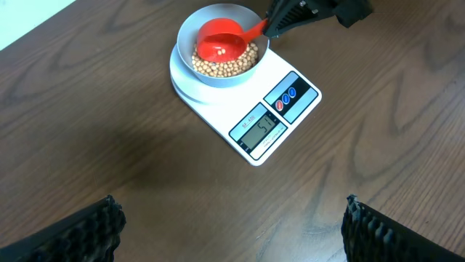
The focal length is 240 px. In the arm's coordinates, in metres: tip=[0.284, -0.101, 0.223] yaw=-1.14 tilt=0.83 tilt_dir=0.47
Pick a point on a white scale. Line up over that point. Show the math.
White scale: pixel (254, 112)
Going straight down, the gripper lands at: (239, 220)
Offset right in the picture ≈ 0.023 m
Offset up in the picture ≈ 0.145 m
Picture right, in the arm's axes = (cos(yaw), sin(yaw)) = (cos(-1.14), sin(-1.14)) = (0.418, -0.909)
Picture up, in the arm's axes = (-sin(yaw), cos(yaw)) = (0.909, 0.418)
Move = offset right · picture right + offset up · picture up = 0.023 · (0.418, -0.909) + 0.145 · (0.909, 0.418) = (0.141, 0.040) m
Target = tip + move = (0.284, -0.101) + (0.141, 0.040) = (0.425, -0.061) m
Length of the move = √(0.141² + 0.040²) = 0.147 m
Already lined up (within 0.02 m)? 0.147 ≥ 0.02, so no
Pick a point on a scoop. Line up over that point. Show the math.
Scoop: pixel (221, 36)
Going straight down, the gripper lands at: (239, 220)
Offset right in the picture ≈ -0.020 m
Offset up in the picture ≈ 0.212 m
Picture right, in the arm's axes = (cos(yaw), sin(yaw)) = (cos(-1.14), sin(-1.14)) = (0.418, -0.909)
Picture up, in the arm's axes = (-sin(yaw), cos(yaw)) = (0.909, 0.418)
Move = offset right · picture right + offset up · picture up = -0.020 · (0.418, -0.909) + 0.212 · (0.909, 0.418) = (0.184, 0.107) m
Target = tip + move = (0.284, -0.101) + (0.184, 0.107) = (0.468, 0.006) m
Length of the move = √(0.184² + 0.107²) = 0.213 m
Already lined up (within 0.02 m)? 0.213 ≥ 0.02, so no
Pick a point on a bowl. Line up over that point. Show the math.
Bowl: pixel (208, 13)
Going straight down, the gripper lands at: (239, 220)
Offset right in the picture ≈ -0.042 m
Offset up in the picture ≈ 0.269 m
Picture right, in the arm's axes = (cos(yaw), sin(yaw)) = (cos(-1.14), sin(-1.14)) = (0.418, -0.909)
Picture up, in the arm's axes = (-sin(yaw), cos(yaw)) = (0.909, 0.418)
Move = offset right · picture right + offset up · picture up = -0.042 · (0.418, -0.909) + 0.269 · (0.909, 0.418) = (0.227, 0.151) m
Target = tip + move = (0.284, -0.101) + (0.227, 0.151) = (0.511, 0.050) m
Length of the move = √(0.227² + 0.151²) = 0.273 m
Already lined up (within 0.02 m)? 0.273 ≥ 0.02, so no
